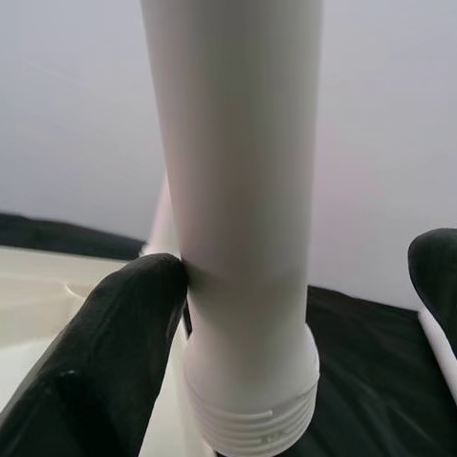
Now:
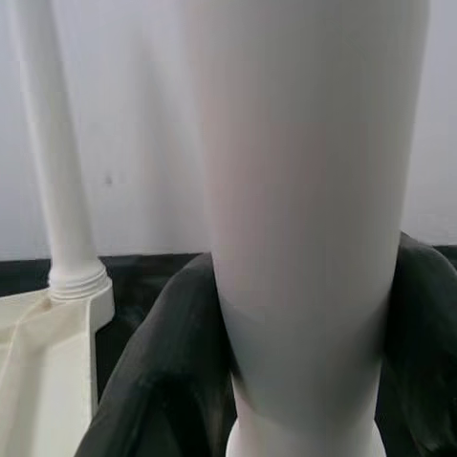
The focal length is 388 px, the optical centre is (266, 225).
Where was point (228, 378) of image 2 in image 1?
on the gripper
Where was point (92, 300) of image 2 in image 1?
hidden
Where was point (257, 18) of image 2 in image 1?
out of view
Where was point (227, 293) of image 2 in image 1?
moved
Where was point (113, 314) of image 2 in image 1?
hidden
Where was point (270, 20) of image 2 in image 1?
out of view
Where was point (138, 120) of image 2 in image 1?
hidden
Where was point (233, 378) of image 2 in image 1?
on the gripper
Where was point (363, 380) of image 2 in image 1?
on the gripper
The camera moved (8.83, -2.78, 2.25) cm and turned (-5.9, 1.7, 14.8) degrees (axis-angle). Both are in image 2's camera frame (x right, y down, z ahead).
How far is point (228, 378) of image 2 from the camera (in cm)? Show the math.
In image 1: it moves with the camera, so can't triangulate
Depth ≈ 7.7 cm
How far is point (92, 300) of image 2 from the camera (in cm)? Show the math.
In image 1: hidden, so can't triangulate
Depth ≈ 36.2 cm
